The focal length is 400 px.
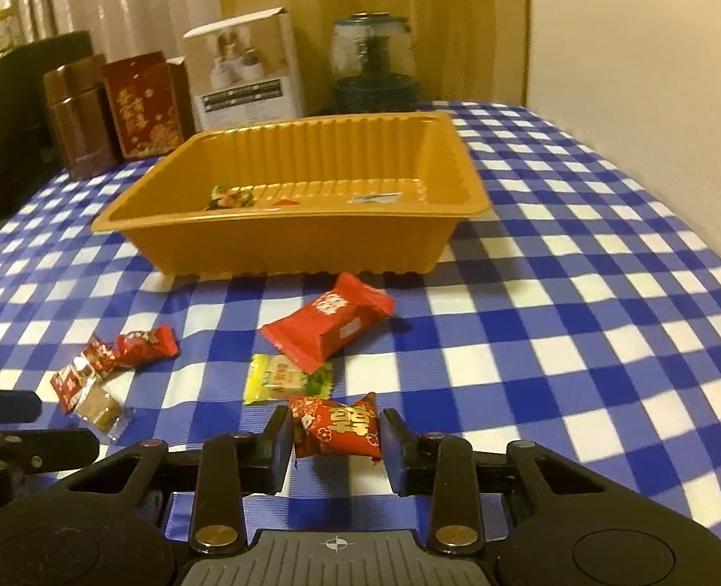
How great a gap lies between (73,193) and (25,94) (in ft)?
1.373

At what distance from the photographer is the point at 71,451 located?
13.5 centimetres

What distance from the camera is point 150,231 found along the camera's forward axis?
259 mm

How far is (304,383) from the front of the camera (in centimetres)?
20.2

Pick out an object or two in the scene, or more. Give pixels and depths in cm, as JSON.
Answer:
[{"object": "yellow-and-green wrapped candy", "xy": [285, 378], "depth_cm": 20.6}, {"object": "large red snack packet", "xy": [329, 320], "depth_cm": 21.8}]

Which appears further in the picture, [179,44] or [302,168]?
[179,44]

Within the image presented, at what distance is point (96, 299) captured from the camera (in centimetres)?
29.3

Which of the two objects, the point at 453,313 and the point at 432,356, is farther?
the point at 453,313

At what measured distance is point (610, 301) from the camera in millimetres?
254

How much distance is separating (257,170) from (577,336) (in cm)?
34.7

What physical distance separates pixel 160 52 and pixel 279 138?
0.267 meters

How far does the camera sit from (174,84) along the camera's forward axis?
1.628 ft

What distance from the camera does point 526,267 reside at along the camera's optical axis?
0.287 meters

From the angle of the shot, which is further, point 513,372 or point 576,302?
point 576,302

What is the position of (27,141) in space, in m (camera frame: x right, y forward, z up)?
(-0.790, 0.692, 0.386)

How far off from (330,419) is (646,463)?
0.163 metres

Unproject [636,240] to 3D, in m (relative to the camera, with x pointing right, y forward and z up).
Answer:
(0.255, 0.313, 0.052)

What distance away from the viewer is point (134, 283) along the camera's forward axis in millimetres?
306
